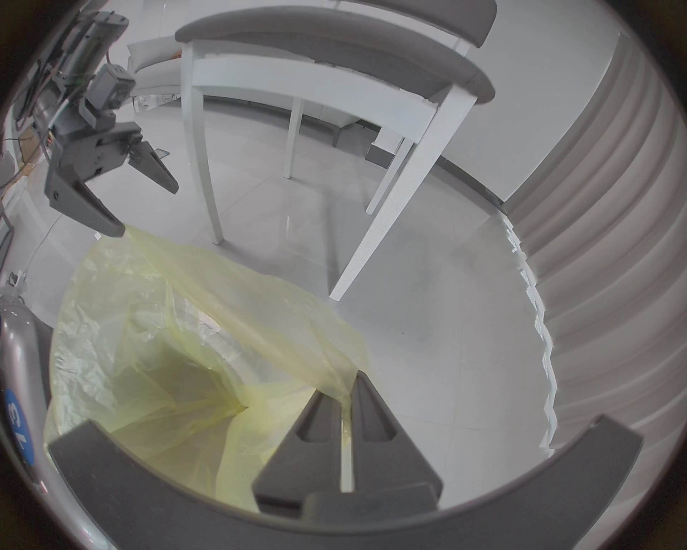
Which sits closer to the camera, the surface at x=422, y=138 or the surface at x=496, y=208, in this frame? Answer in a sentence.
The surface at x=422, y=138 is closer to the camera.
Which sits closer to the camera, the surface at x=410, y=381 or the surface at x=259, y=206, in this frame? Answer in a sentence.
The surface at x=410, y=381 is closer to the camera.
Which sits closer to the camera, the surface at x=485, y=168 or the surface at x=468, y=299, in this frame? Answer in a sentence.
The surface at x=468, y=299 is closer to the camera.
What is the distance between the surface at x=259, y=206 and the surface at x=410, y=381, measured point to point (cm)? Tell me briefly.
Around 62.4 centimetres.
What's the z-distance of the surface at x=424, y=345 from the camera (cm)? Answer in a sentence.
The depth is 43.9 centimetres.
What is the distance between the surface at x=485, y=168 and the surface at x=424, y=345, measured point to point (cm)? Tell me briefly.
~169.6 centimetres
